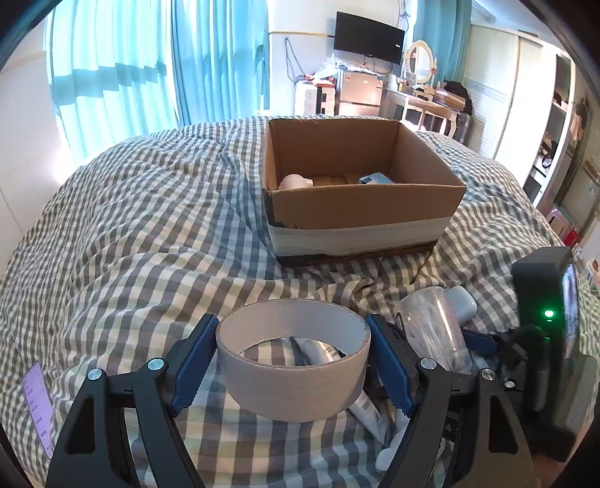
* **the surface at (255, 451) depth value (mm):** 82
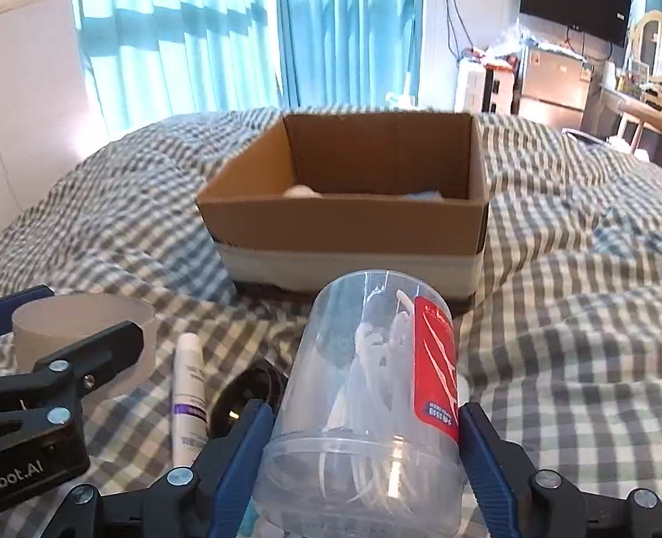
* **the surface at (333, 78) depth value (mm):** 2207
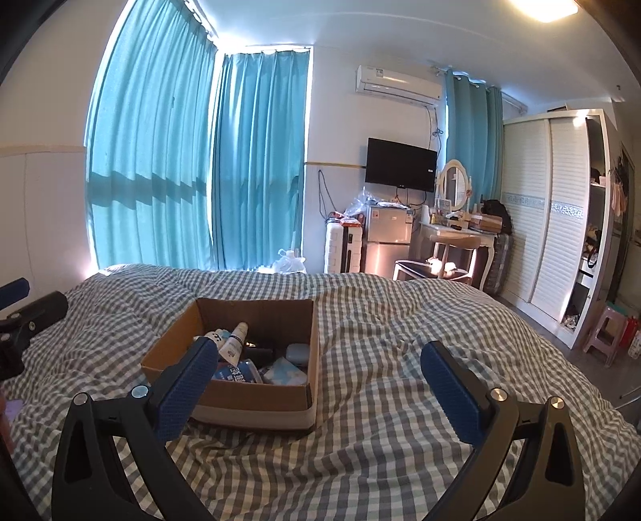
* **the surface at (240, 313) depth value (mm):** 411
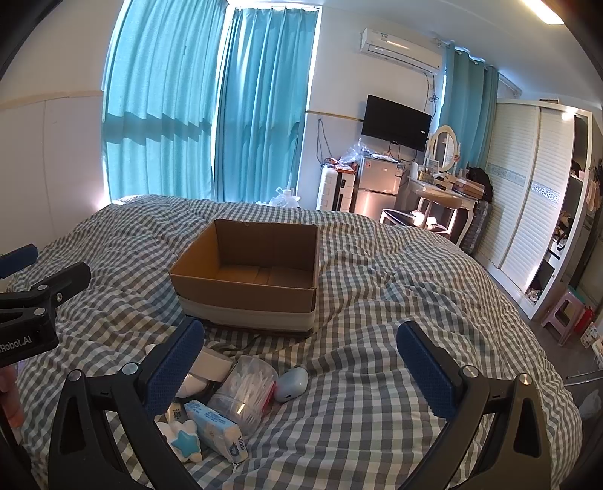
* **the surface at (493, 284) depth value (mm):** 478
